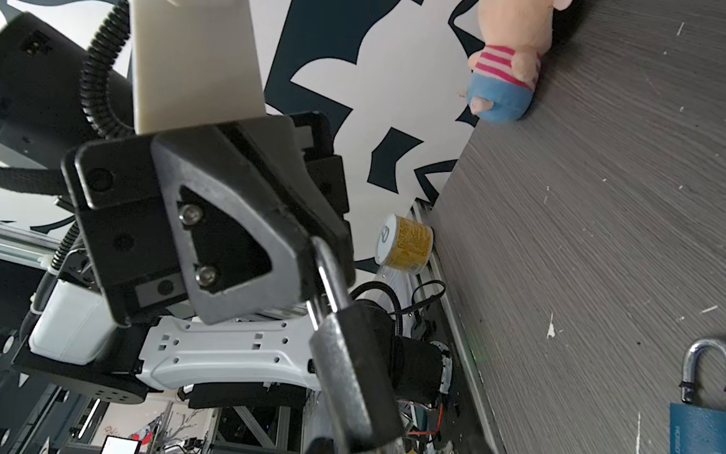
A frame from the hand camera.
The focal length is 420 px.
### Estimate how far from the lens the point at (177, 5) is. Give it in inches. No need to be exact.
5 in.

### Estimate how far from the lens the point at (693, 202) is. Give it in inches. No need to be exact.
10 in.

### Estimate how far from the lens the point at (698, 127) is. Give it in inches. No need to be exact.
11 in.

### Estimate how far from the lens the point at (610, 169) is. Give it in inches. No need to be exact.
13 in.

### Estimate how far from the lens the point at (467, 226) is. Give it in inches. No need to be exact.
21 in.

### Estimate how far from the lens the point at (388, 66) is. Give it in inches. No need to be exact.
24 in.

